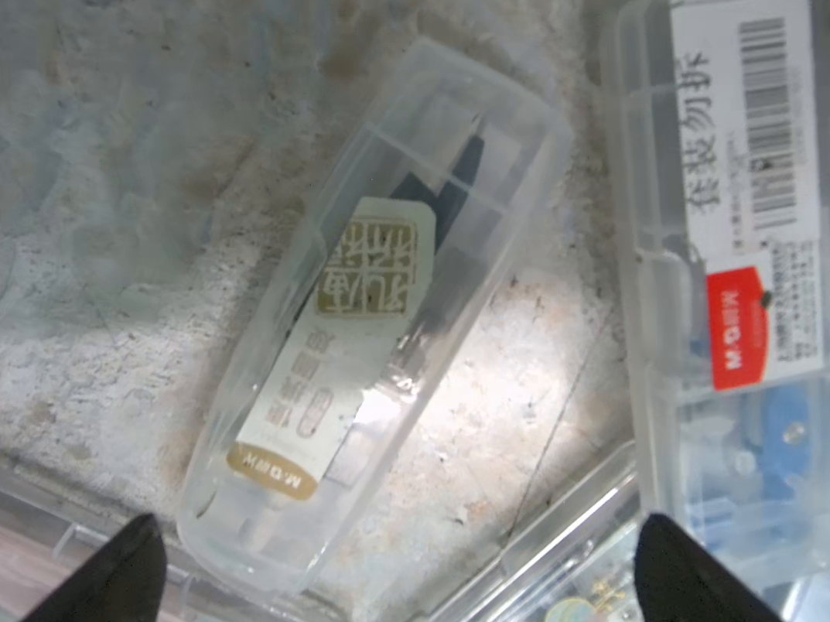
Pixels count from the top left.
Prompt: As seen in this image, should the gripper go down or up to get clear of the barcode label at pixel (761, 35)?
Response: down

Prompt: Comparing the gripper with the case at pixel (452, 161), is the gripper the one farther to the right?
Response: No.

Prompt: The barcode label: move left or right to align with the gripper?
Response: left

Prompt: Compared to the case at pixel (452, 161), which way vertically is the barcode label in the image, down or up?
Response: up

